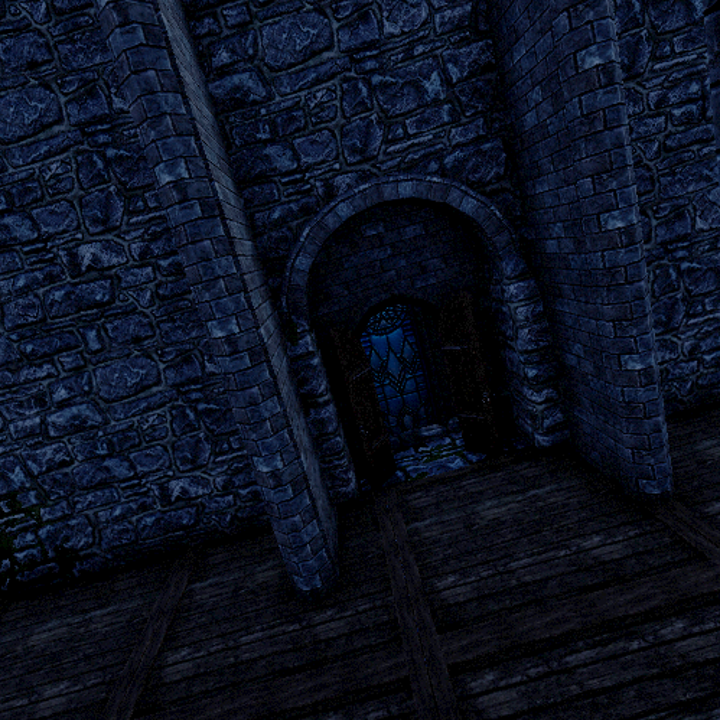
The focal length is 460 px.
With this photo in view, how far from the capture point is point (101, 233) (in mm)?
5944

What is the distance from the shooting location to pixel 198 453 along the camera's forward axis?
6.70 metres

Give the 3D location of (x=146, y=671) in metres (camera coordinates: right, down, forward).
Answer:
(-2.23, 3.25, 4.86)

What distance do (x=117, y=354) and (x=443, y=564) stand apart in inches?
197

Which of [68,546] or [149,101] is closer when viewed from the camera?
[149,101]

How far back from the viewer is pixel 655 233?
645 cm

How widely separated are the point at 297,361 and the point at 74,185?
3.62 metres

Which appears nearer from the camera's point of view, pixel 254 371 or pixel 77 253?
pixel 254 371

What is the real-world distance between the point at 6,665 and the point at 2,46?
743 cm

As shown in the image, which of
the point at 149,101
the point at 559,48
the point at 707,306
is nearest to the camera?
the point at 149,101

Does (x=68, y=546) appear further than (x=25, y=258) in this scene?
Yes

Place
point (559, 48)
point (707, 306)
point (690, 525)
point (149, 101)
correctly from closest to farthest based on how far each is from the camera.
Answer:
point (149, 101)
point (559, 48)
point (690, 525)
point (707, 306)

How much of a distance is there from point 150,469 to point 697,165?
8.74m

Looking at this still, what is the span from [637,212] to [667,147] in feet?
8.09

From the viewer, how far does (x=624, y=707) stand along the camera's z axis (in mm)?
3434

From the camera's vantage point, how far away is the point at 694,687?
3.44 meters

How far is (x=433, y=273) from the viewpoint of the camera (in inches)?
277

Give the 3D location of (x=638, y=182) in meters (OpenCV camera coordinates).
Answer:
(3.78, -2.42, 6.27)

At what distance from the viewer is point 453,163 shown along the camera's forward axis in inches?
238

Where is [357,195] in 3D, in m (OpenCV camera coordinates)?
(-0.04, -2.15, 5.97)

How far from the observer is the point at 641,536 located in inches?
195

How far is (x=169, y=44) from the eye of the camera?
13.5 ft

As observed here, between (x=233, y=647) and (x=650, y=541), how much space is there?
4.49m
